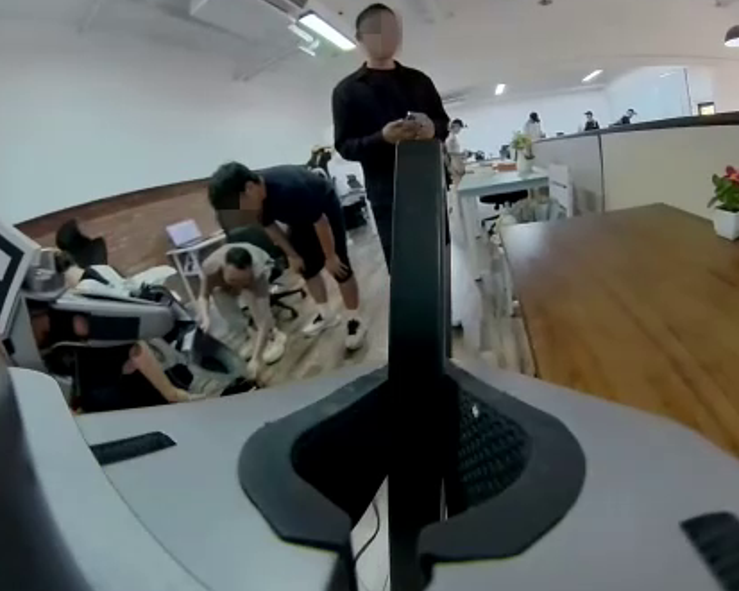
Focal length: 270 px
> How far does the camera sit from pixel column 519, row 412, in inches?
roughly 2.8 inches
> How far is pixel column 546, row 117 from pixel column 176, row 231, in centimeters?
roughly 601.7 centimeters
